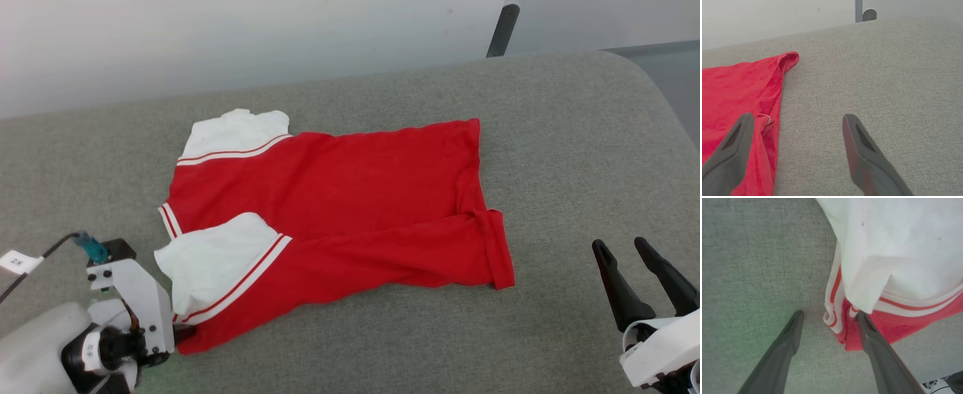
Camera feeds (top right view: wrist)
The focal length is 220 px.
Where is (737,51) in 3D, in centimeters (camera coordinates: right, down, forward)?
(-19.2, -9.4, 42.8)

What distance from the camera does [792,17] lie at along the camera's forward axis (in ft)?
2.09

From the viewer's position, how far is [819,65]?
0.37 metres

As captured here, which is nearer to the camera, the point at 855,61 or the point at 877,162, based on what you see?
the point at 877,162

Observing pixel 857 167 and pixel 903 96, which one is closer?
pixel 857 167

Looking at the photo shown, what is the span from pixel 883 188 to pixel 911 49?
353mm

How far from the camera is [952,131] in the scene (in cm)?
28.5

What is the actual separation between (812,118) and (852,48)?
6.49 inches

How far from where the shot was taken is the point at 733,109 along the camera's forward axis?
1.000 feet

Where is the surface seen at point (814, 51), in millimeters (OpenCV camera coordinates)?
(-32, -83, 402)

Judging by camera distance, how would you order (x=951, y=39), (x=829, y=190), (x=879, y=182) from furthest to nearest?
(x=951, y=39) → (x=829, y=190) → (x=879, y=182)

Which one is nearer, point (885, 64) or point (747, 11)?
point (885, 64)

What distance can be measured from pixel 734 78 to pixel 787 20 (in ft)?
1.14

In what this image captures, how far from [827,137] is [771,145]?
0.07 m

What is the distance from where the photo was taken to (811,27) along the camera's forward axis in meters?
0.67

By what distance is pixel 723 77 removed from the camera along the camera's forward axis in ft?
1.18

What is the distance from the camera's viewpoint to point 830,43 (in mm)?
418

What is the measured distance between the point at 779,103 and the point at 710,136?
9.7cm

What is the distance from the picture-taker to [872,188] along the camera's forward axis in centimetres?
7.9

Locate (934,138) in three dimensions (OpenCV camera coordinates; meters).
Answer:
(0.114, 0.045, 0.280)

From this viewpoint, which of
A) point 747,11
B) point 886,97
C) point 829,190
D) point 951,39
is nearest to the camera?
point 829,190

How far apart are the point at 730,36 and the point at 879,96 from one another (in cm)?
52.1

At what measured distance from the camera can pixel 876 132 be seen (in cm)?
28.4
